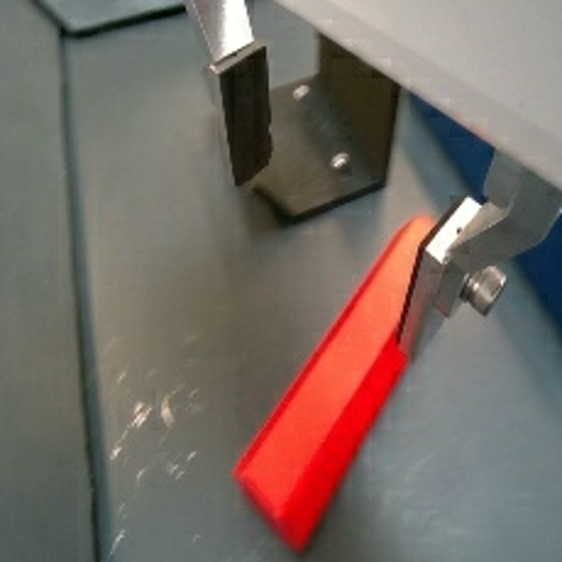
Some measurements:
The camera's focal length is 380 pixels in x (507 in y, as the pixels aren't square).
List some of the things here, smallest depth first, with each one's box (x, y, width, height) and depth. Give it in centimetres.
- red block: [235, 217, 200, 333]; 16.1 cm
- black metal bracket: [252, 37, 149, 183]; 30.9 cm

